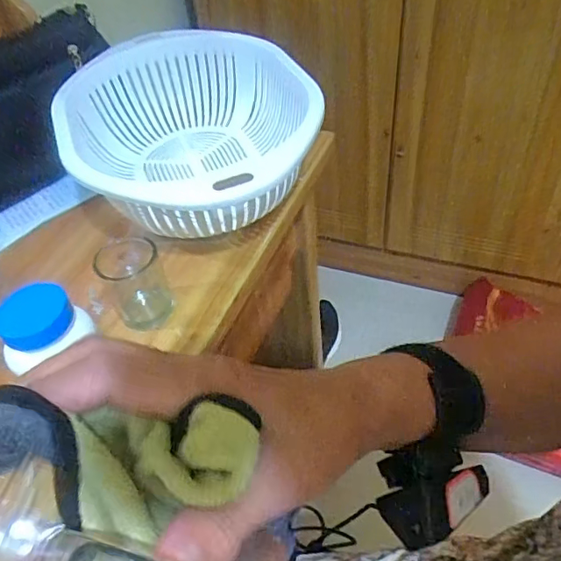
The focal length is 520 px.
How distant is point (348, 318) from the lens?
1.324 m

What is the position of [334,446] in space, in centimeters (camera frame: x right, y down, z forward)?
(2.3, 7.0, 22.0)

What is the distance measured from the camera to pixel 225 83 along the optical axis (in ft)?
2.033

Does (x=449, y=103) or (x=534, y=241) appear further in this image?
(x=534, y=241)

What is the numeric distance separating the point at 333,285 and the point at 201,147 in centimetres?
79.2

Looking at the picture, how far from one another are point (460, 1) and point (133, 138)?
0.423 metres

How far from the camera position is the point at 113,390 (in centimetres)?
19.1

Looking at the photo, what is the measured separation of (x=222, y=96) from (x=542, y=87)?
596 millimetres

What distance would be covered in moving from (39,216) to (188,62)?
0.251 metres

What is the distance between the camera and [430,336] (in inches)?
53.72

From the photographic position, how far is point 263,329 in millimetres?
640

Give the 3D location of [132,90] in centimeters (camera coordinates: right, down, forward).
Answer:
(-17.5, -22.5, 62.0)

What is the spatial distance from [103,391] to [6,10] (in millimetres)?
593

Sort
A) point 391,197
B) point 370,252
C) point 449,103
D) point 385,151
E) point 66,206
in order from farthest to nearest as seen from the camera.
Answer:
1. point 370,252
2. point 391,197
3. point 385,151
4. point 449,103
5. point 66,206

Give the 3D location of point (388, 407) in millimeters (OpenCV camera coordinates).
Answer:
(53, 62, 255)

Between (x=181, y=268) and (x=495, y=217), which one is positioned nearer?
(x=181, y=268)

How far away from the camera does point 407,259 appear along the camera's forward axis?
4.334ft

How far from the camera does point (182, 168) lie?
60.7 centimetres

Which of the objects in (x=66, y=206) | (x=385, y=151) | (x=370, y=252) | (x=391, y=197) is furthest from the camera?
(x=370, y=252)

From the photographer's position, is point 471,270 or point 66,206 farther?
point 471,270

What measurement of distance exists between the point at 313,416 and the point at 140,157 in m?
0.484

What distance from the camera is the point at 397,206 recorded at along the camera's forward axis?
48.67 inches

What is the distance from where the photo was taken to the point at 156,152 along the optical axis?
0.624m
